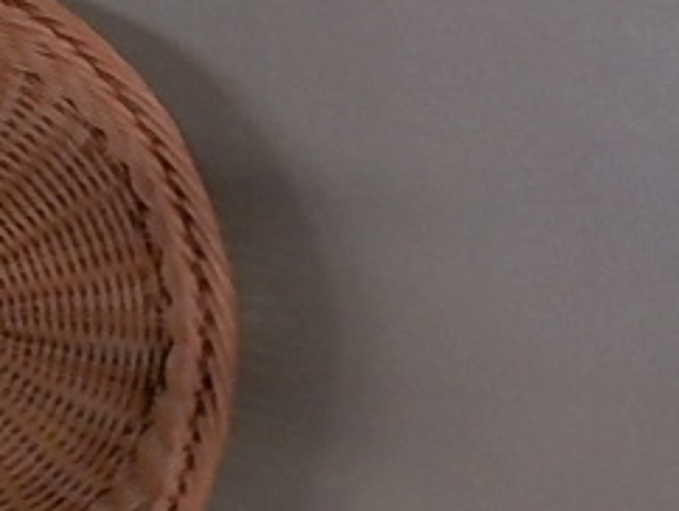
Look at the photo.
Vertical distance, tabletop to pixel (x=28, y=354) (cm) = 1.7
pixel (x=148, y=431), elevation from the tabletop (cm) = 1.7
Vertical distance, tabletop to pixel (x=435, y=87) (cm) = 0.0
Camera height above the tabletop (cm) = 42.9
